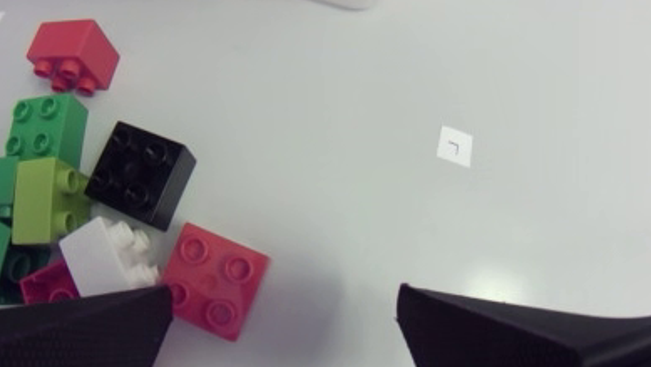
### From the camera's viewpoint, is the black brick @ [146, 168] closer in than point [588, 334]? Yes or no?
No

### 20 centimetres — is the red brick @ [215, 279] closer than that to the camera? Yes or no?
Yes

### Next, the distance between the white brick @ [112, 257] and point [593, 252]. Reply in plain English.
Taking depth into account, the white brick @ [112, 257] and point [593, 252] are 209 millimetres apart.

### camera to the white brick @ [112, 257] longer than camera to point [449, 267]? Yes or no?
No

